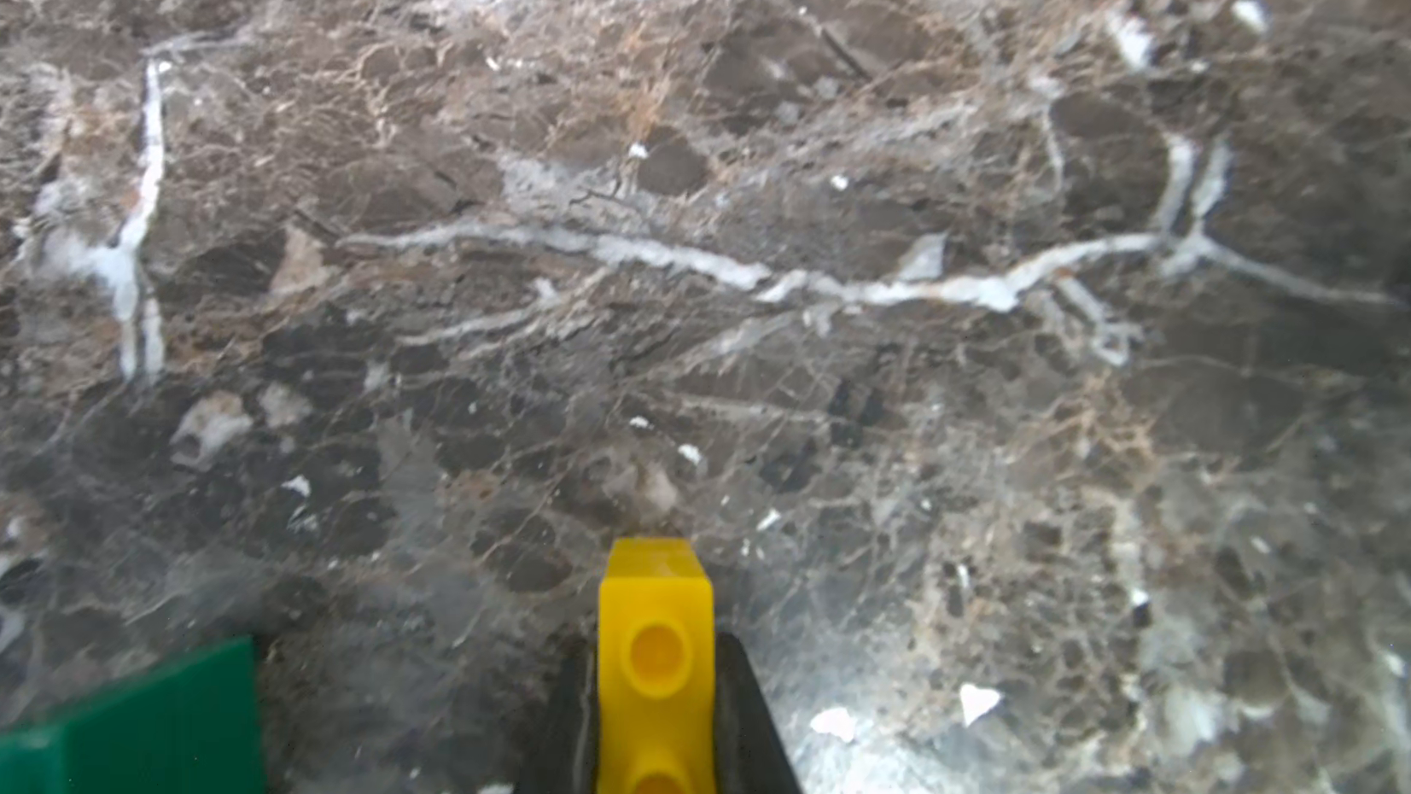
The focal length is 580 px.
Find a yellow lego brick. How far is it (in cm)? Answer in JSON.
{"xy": [653, 793], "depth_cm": 6.8}
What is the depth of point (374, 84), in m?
0.14
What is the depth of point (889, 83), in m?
0.14
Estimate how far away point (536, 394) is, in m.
0.12
